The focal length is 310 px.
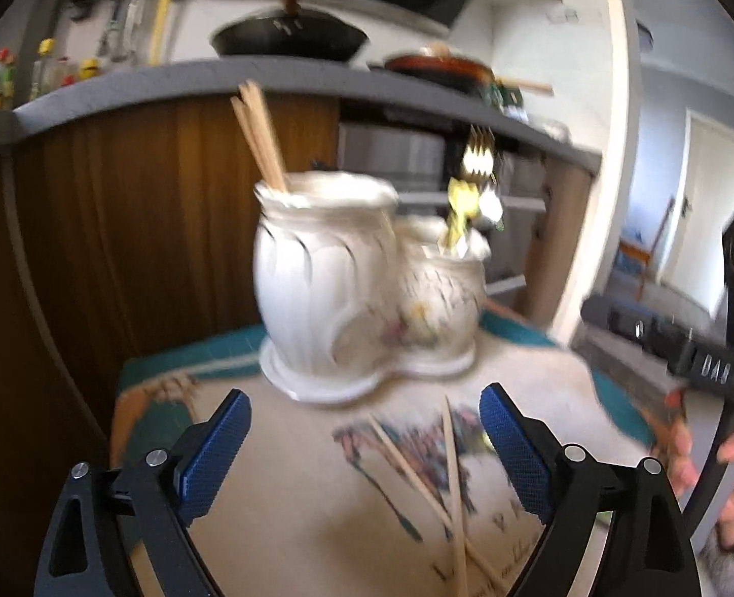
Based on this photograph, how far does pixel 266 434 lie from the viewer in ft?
0.640

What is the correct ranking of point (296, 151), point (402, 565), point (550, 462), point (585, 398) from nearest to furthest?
point (550, 462) < point (402, 565) < point (585, 398) < point (296, 151)

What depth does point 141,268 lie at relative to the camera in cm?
33.0

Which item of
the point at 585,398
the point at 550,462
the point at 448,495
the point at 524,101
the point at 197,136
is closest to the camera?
the point at 550,462

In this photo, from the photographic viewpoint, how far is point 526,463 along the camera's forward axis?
2.75 inches

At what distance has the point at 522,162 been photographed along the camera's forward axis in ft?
2.074

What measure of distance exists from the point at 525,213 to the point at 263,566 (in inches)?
33.55

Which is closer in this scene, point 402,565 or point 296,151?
point 402,565

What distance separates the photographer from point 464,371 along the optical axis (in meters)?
0.271

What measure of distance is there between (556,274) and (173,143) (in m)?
1.173

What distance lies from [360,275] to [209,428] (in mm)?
115

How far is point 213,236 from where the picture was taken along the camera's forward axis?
37.1cm

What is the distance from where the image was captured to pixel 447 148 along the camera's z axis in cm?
50.5

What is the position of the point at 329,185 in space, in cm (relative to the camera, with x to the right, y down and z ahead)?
(-2.6, -8.0, 21.2)

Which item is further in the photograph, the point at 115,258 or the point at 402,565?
the point at 115,258

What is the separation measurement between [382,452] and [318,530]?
0.235ft

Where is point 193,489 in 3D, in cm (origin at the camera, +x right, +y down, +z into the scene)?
(-4.4, 4.8, 5.9)

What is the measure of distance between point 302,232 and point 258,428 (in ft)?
0.457

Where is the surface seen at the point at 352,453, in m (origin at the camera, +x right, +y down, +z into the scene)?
(-0.010, 0.103, 0.191)

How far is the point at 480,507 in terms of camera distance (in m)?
0.155

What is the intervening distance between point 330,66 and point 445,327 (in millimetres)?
346

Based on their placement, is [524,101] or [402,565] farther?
[524,101]

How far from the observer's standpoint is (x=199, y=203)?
34.3 centimetres
